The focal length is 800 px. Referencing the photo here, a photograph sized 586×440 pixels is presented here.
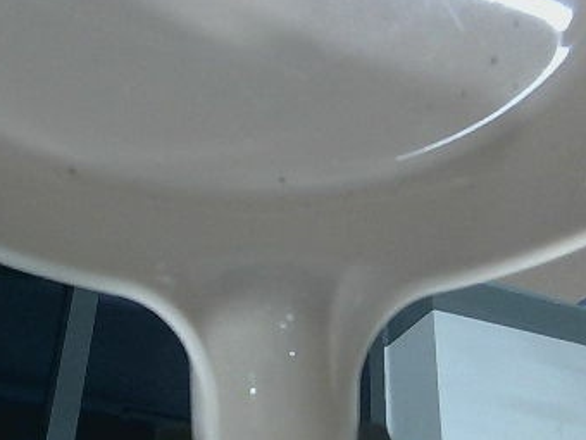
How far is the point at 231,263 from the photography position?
158mm

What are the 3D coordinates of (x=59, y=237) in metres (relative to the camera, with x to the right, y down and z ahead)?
(-0.047, 0.003, 0.157)

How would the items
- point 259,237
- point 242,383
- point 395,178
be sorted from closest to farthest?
point 242,383 → point 259,237 → point 395,178

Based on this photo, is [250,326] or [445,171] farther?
[445,171]

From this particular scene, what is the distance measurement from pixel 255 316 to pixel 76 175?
63mm

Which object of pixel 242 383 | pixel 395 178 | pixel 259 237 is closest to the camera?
pixel 242 383

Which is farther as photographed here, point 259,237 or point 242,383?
point 259,237

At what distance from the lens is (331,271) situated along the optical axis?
15.8cm

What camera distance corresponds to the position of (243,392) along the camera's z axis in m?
0.137

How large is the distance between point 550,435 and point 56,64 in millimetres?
1417

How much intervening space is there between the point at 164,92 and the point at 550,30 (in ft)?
0.295

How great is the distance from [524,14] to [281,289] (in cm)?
9.2

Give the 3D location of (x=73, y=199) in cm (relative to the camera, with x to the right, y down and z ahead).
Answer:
(-4.8, -0.5, 17.1)

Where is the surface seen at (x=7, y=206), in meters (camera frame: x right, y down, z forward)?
(-0.058, -0.003, 0.158)

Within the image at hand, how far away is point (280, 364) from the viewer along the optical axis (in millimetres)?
139

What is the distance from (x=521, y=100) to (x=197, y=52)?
0.252 feet

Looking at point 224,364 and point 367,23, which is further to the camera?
point 367,23

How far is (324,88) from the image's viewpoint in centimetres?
19.6

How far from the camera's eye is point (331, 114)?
0.641ft

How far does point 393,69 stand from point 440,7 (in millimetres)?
17

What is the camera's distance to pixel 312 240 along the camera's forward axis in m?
0.169

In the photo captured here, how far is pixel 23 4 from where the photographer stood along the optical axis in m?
0.183

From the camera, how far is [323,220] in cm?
17.6
